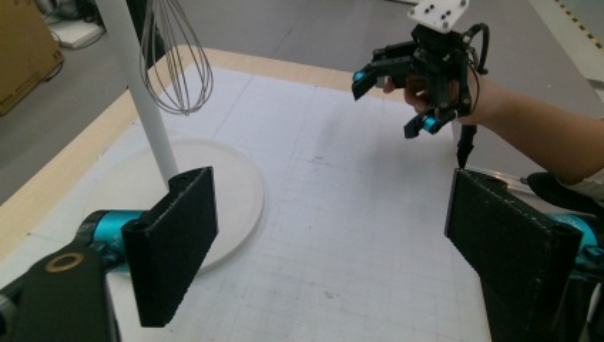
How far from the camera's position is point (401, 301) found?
0.318m

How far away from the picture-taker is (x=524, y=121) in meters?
0.403

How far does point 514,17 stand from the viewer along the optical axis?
280.1 centimetres

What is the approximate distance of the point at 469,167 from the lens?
4.428ft

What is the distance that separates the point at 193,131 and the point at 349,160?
24.4 centimetres

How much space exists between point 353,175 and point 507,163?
1.291 metres

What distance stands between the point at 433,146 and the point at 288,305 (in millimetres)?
336

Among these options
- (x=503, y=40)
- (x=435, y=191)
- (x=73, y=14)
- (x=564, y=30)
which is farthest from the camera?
(x=564, y=30)

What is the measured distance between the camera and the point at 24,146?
1.282 meters

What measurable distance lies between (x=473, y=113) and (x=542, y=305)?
380 millimetres

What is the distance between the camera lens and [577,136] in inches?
15.90

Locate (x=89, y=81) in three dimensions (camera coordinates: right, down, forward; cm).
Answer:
(-112.3, -46.9, 162.3)

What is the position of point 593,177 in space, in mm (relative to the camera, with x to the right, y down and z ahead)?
(401, 10, 419)

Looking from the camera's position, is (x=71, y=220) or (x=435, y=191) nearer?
(x=71, y=220)

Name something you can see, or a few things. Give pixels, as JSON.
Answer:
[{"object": "whisk", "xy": [177, 60]}]

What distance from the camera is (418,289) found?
0.328m

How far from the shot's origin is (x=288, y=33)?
2184 millimetres

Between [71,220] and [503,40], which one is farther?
[503,40]
